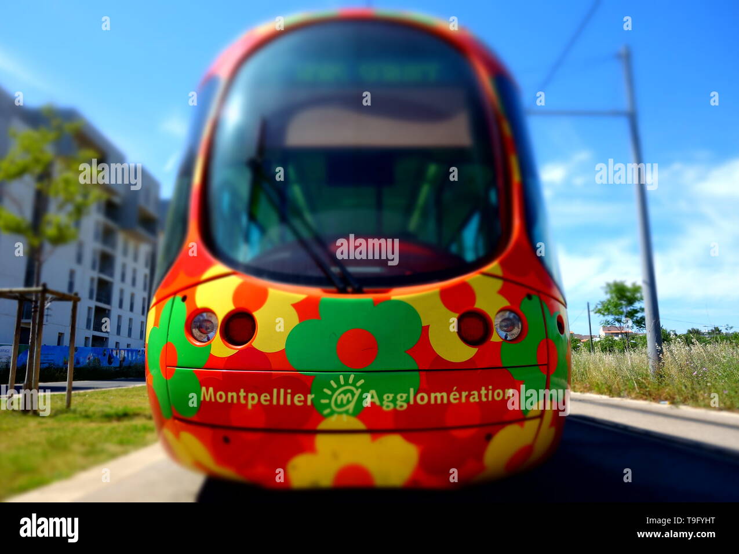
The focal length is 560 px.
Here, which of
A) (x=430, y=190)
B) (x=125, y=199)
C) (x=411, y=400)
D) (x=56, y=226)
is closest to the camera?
(x=411, y=400)

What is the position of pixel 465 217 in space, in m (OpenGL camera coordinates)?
(0.52, 0.32, -3.07)

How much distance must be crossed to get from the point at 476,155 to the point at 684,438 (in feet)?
13.0

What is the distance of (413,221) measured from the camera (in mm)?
3038

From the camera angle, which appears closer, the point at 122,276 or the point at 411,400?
the point at 411,400

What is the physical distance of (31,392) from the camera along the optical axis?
7.52m

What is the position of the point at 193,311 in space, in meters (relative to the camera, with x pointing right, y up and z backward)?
(-0.87, -0.17, -2.78)

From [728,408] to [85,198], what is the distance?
8.80m

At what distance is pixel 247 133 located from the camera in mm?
3089

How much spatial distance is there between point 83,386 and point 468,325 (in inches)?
657

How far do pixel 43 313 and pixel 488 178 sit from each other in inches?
266

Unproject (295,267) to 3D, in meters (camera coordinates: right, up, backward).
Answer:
(-0.37, 0.05, -2.81)

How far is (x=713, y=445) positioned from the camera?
4.93 metres

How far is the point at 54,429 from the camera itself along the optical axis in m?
6.12

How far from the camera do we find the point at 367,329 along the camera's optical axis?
263cm

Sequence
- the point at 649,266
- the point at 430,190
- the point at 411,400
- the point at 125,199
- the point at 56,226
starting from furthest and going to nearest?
the point at 649,266 > the point at 56,226 > the point at 125,199 > the point at 430,190 > the point at 411,400

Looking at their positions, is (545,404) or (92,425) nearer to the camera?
(545,404)

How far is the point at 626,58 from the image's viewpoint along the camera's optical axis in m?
11.9

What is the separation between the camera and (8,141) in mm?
5347

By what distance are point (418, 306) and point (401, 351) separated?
0.24 meters

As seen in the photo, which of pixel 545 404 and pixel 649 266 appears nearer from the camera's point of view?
pixel 545 404

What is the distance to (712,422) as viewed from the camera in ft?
21.7
